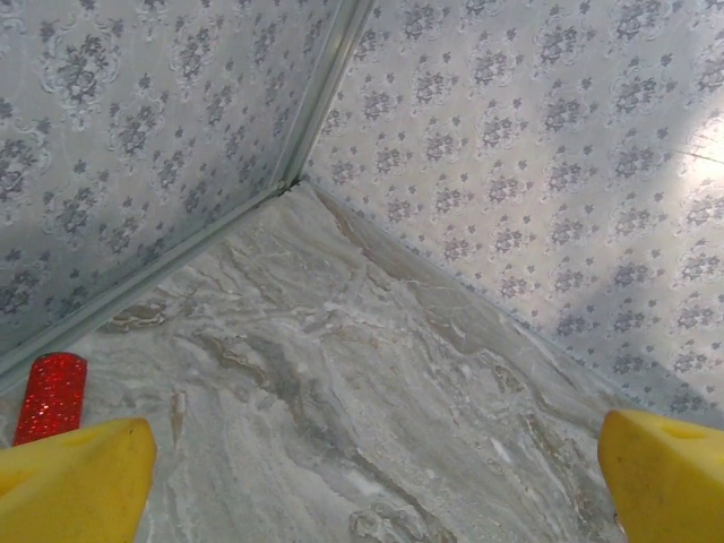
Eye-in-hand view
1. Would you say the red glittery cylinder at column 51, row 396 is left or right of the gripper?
Left.
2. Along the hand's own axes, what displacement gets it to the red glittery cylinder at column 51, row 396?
Left by 24.1 centimetres / down by 15.4 centimetres / forward by 18.6 centimetres.
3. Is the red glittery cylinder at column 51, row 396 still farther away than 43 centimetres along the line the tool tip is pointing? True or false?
False.
